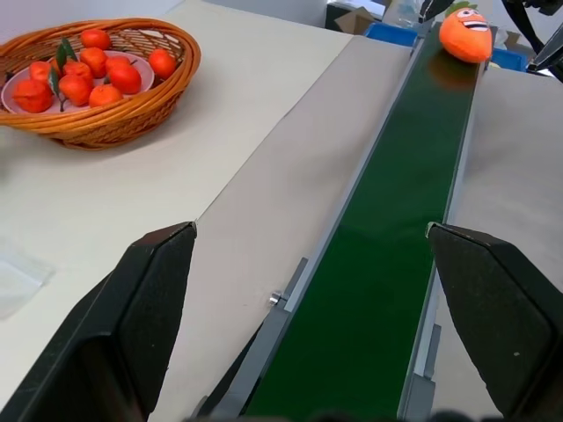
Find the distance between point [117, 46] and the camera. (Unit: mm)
486 millimeters
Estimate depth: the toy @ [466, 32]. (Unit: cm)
43.5 centimeters
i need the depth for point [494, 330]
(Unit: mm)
72 millimeters
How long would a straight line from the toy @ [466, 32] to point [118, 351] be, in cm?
52.4 centimeters
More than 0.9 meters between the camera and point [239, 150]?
Nope
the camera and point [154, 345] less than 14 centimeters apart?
Yep
